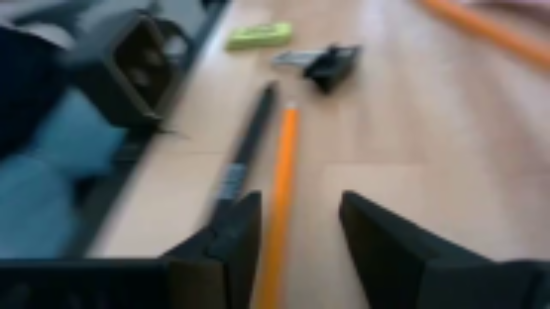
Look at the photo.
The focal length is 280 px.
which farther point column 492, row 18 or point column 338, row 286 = point column 492, row 18
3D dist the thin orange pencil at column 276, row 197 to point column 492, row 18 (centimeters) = 17
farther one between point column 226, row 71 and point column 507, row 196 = point column 226, row 71
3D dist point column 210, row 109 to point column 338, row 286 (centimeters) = 11
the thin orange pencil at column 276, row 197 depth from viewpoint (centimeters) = 11
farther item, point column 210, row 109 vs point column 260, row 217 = point column 210, row 109
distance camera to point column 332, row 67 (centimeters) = 14
